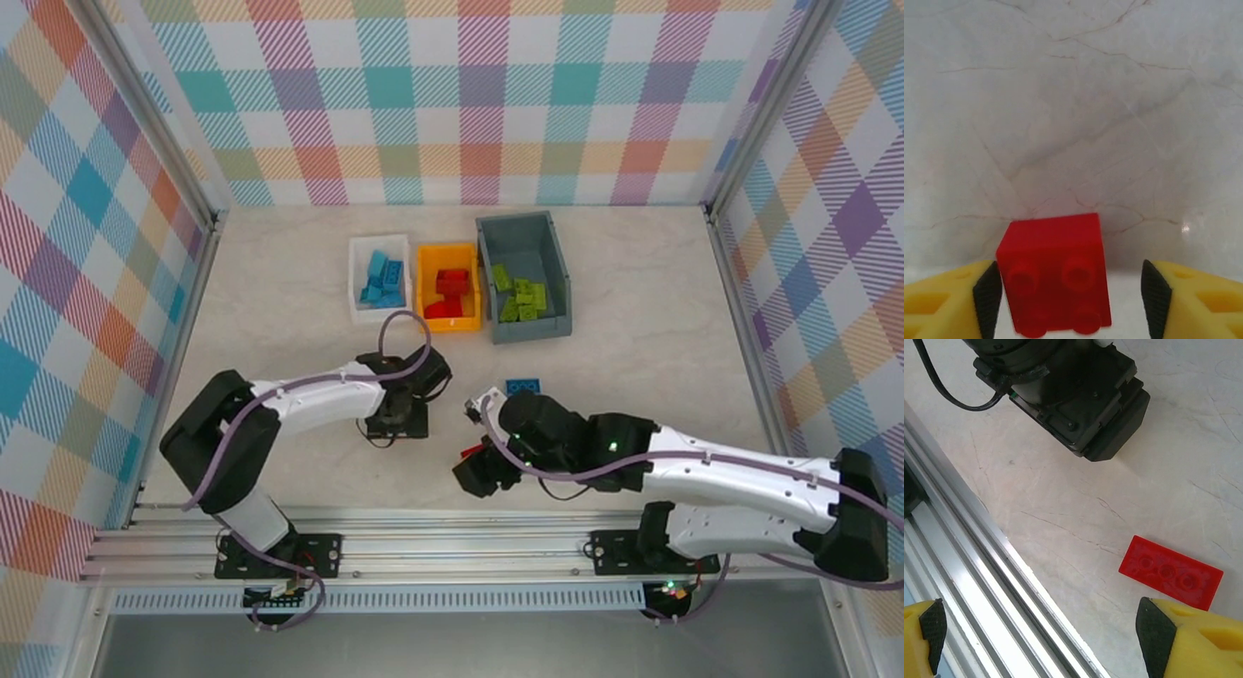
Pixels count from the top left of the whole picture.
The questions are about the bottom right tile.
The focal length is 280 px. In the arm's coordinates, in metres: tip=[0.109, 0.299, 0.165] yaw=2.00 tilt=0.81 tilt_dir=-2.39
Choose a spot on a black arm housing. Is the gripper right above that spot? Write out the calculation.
Black arm housing: at (1085, 395)
Spot straight below the gripper: (1098, 602)
Error right in the picture ≈ 0.015 m (measured parallel to the ground, though from here the point appears left of the landing spot)
Error up in the picture ≈ 0.122 m
Picture right, in the arm's axes = (cos(yaw), sin(yaw)) = (cos(2.00), sin(2.00)) = (-0.416, 0.909)
Picture up, in the arm's axes = (-sin(yaw), cos(yaw)) = (-0.909, -0.416)
Move = error right × picture right + error up × picture up = 0.015 × (-0.416, 0.909) + 0.122 × (-0.909, -0.416) = (-0.117, -0.037) m
New position = tip + move = (0.109, 0.299) + (-0.117, -0.037) = (-0.008, 0.262) m
Distance to move = √((-0.117)² + (-0.037)²) = 0.123 m
Lined up (within 0.02 m)? 0.123 ≥ 0.02, so no
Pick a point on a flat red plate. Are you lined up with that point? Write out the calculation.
Flat red plate: at (1170, 573)
Spot straight below the gripper: (1098, 602)
Error right in the picture ≈ 0.056 m
Error up in the picture ≈ 0.019 m
Picture right, in the arm's axes = (cos(yaw), sin(yaw)) = (cos(2.00), sin(2.00)) = (-0.416, 0.909)
Picture up, in the arm's axes = (-sin(yaw), cos(yaw)) = (-0.909, -0.416)
Move = error right × picture right + error up × picture up = 0.056 × (-0.416, 0.909) + 0.019 × (-0.909, -0.416) = (-0.041, 0.043) m
New position = tip + move = (0.109, 0.299) + (-0.041, 0.043) = (0.068, 0.342) m
Distance to move = √((-0.041)² + 0.043²) = 0.059 m
Lined up (within 0.02 m)? 0.059 ≥ 0.02, so no
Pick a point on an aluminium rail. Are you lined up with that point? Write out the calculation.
Aluminium rail: at (976, 545)
Spot straight below the gripper: (1098, 602)
Error right in the picture ≈ -0.122 m
Error up in the picture ≈ 0.057 m
Picture right, in the arm's axes = (cos(yaw), sin(yaw)) = (cos(2.00), sin(2.00)) = (-0.416, 0.909)
Picture up, in the arm's axes = (-sin(yaw), cos(yaw)) = (-0.909, -0.416)
Move = error right × picture right + error up × picture up = -0.122 × (-0.416, 0.909) + 0.057 × (-0.909, -0.416) = (-0.001, -0.135) m
New position = tip + move = (0.109, 0.299) + (-0.001, -0.135) = (0.108, 0.164) m
Distance to move = √((-0.001)² + (-0.135)²) = 0.135 m
Lined up (within 0.02 m)? 0.135 ≥ 0.02, so no
